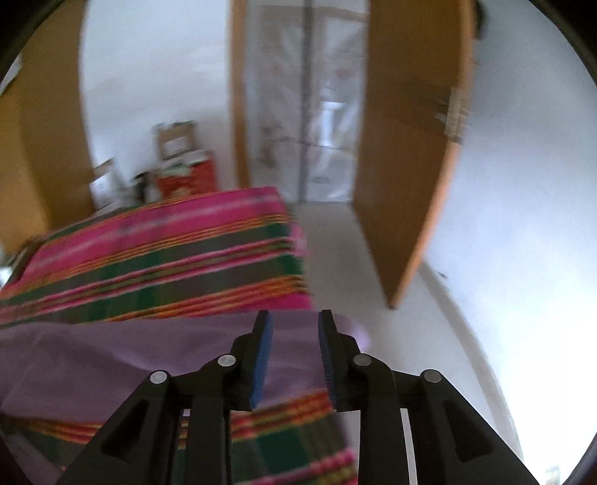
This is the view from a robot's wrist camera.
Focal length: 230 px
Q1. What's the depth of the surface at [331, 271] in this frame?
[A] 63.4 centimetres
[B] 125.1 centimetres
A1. B

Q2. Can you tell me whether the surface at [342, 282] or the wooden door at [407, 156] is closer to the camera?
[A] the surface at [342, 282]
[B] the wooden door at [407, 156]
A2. B

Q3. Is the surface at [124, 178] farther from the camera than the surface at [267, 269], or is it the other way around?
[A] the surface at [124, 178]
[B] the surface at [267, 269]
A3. A

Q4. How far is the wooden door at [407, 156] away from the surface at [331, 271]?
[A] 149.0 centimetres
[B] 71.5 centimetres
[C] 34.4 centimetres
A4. B

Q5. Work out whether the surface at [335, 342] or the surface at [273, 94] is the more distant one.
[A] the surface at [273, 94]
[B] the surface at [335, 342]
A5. A

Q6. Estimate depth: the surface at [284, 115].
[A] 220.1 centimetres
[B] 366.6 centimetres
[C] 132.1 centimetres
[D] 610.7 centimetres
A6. C

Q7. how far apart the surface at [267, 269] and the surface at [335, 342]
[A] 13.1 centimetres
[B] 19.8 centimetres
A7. B

